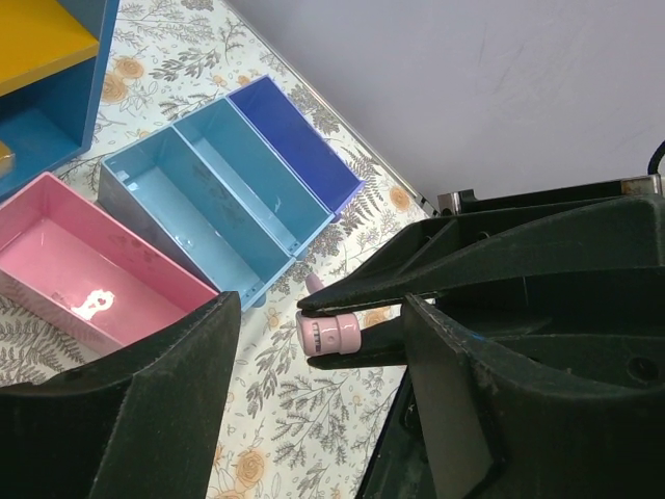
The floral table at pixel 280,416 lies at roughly 15.7 inches from the camera.
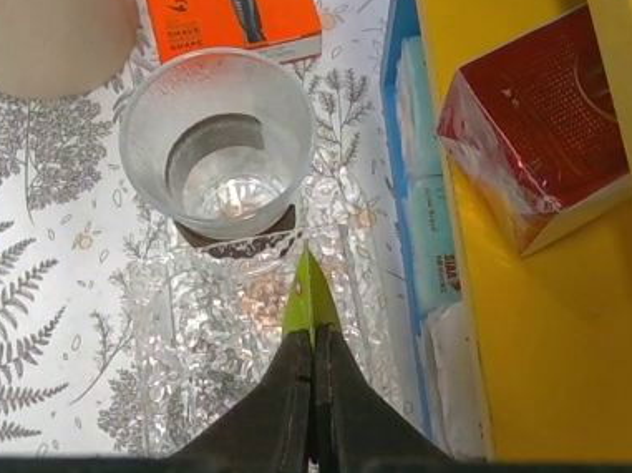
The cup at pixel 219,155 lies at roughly 13.7 inches from the camera.
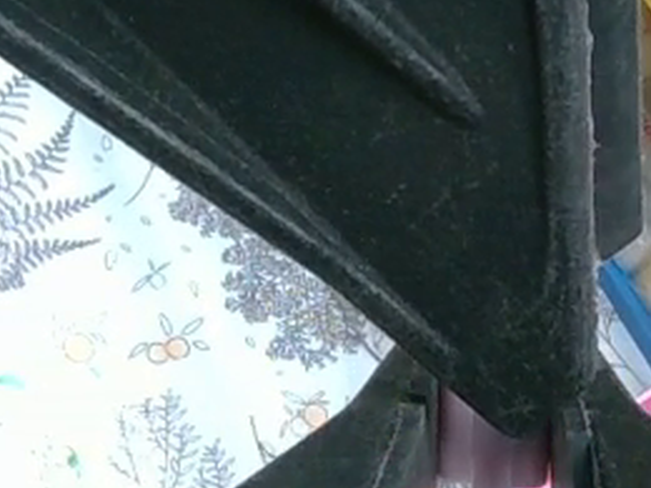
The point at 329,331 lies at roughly 16.7 inches from the camera.
